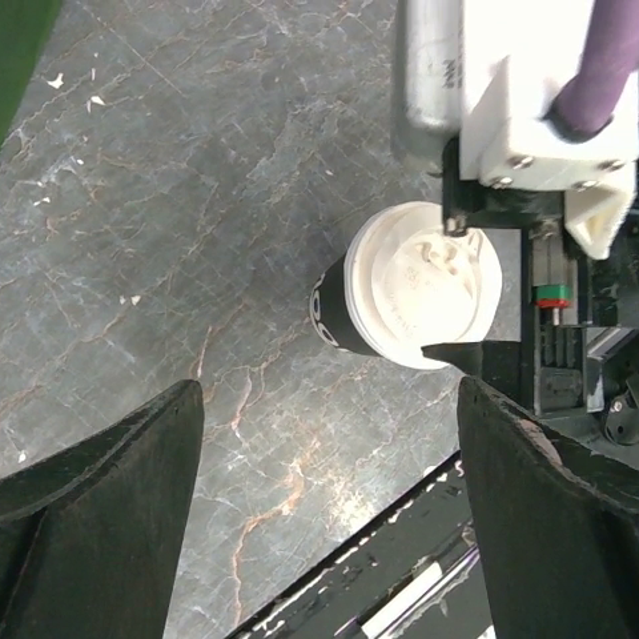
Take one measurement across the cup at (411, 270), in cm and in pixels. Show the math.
True span ~ 8.4 cm
Endpoints: (389, 359), (429, 203)
Span in pixels = sqrt((429 - 389)**2 + (359 - 203)**2) = 161 px
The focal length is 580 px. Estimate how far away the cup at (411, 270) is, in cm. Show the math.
Depth = focal length * true span / span in pixels = 580 * 8.4 / 161 = 30.3 cm
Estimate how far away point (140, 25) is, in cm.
37.7
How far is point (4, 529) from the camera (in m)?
0.061
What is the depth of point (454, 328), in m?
0.303
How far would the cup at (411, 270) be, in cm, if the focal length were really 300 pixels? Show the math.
Depth = focal length * true span / span in pixels = 300 * 8.4 / 161 = 15.7 cm
